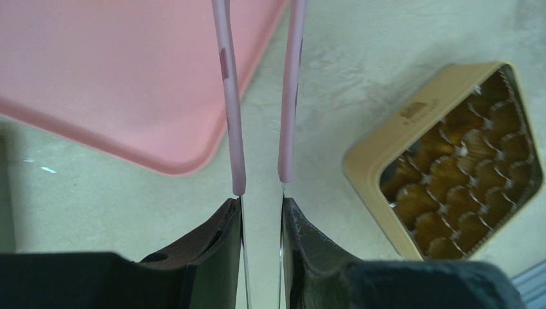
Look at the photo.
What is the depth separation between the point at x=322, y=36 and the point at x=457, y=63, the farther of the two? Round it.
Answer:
By about 6 centimeters.
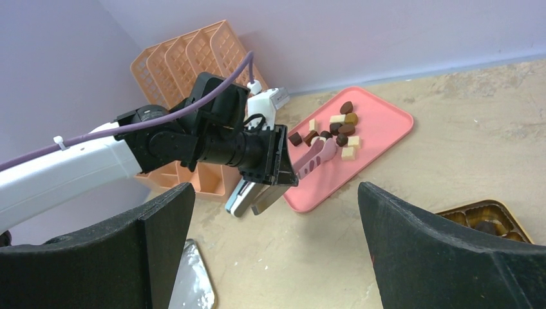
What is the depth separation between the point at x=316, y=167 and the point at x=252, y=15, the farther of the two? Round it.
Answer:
By about 11 centimeters.
